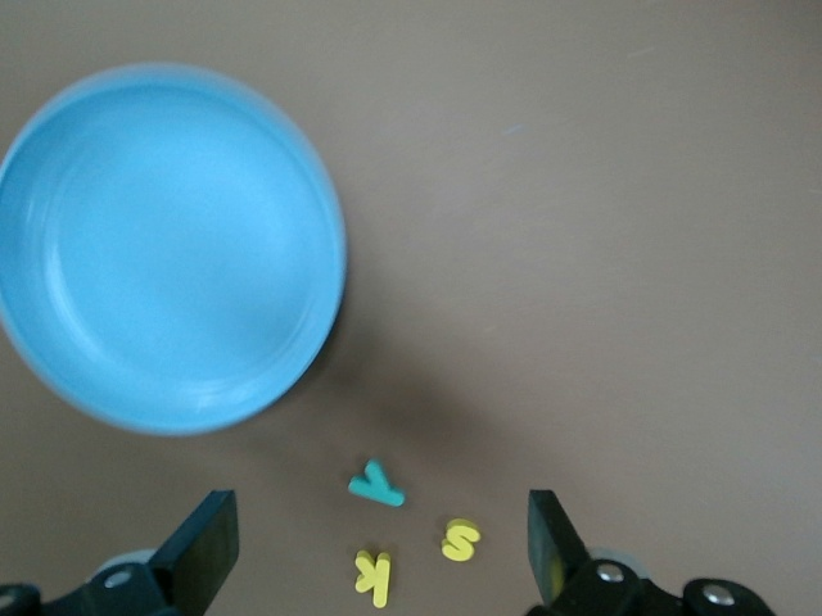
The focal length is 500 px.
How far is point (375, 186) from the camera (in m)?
0.29
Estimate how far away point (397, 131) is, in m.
0.29
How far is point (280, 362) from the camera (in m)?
0.29
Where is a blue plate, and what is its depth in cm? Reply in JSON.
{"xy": [172, 234], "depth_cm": 29.1}
